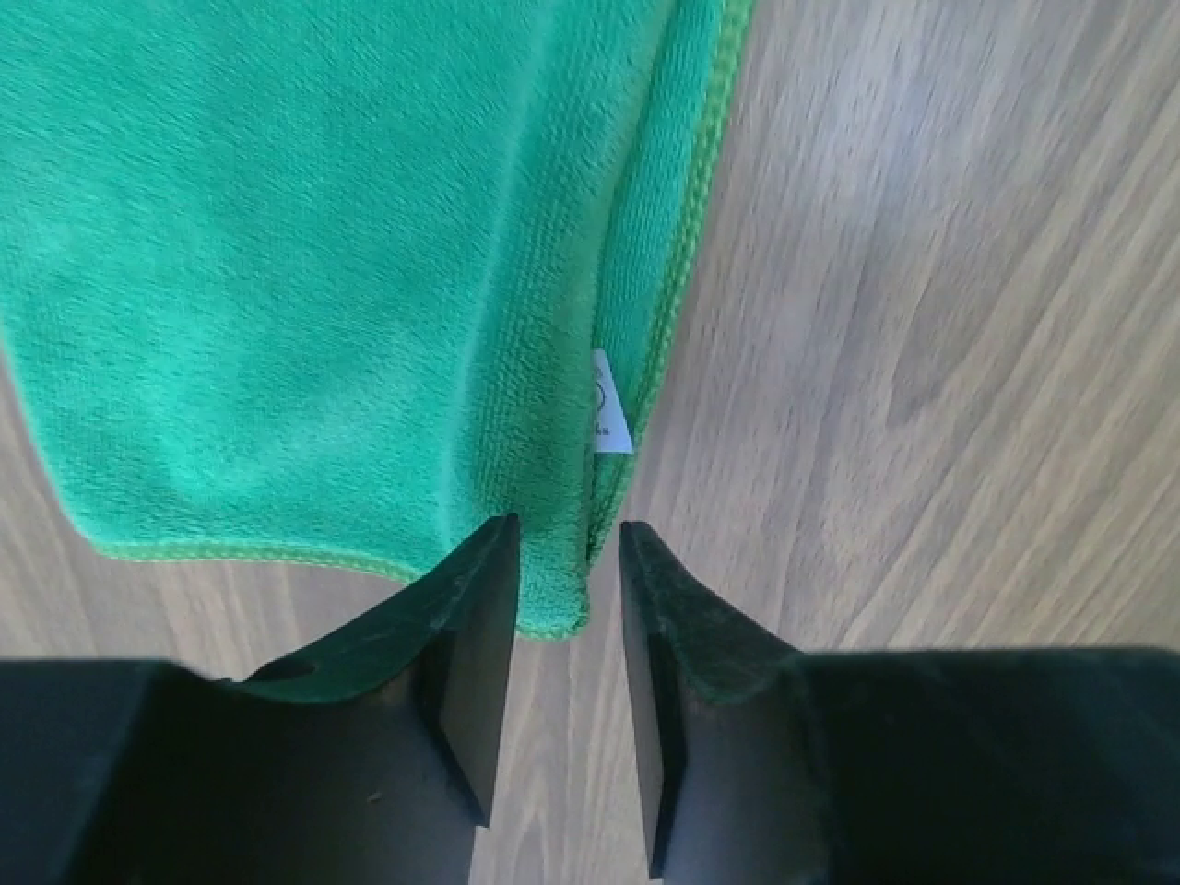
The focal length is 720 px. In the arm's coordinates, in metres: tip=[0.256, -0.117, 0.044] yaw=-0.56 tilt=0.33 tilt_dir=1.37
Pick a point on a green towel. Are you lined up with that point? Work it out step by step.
Green towel: pixel (325, 247)
Spot straight below the gripper: (572, 509)
Error right in the image ~ -0.052 m
Error up in the image ~ 0.051 m
Image right, in the arm's axes = (cos(yaw), sin(yaw)) = (cos(-0.56), sin(-0.56)) = (0.847, -0.531)
Image up, in the arm's axes = (-sin(yaw), cos(yaw)) = (0.531, 0.847)
Move = error right * image right + error up * image up = -0.052 * (0.847, -0.531) + 0.051 * (0.531, 0.847) = (-0.017, 0.071) m
New position = tip + move = (0.256, -0.117) + (-0.017, 0.071) = (0.239, -0.046) m
Distance to move = sqrt((-0.017)**2 + 0.071**2) = 0.073 m
Lined up (within 0.02 m)? 0.073 >= 0.02, so no
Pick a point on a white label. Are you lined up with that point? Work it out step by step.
White label: pixel (613, 437)
Spot straight below the gripper: (572, 509)
Error right in the image ~ 0.007 m
Error up in the image ~ 0.013 m
Image right, in the arm's axes = (cos(yaw), sin(yaw)) = (cos(-0.56), sin(-0.56)) = (0.847, -0.531)
Image up, in the arm's axes = (-sin(yaw), cos(yaw)) = (0.531, 0.847)
Move = error right * image right + error up * image up = 0.007 * (0.847, -0.531) + 0.013 * (0.531, 0.847) = (0.013, 0.007) m
New position = tip + move = (0.256, -0.117) + (0.013, 0.007) = (0.269, -0.110) m
Distance to move = sqrt(0.013**2 + 0.007**2) = 0.015 m
Lined up (within 0.02 m)? 0.015 < 0.02, so yes
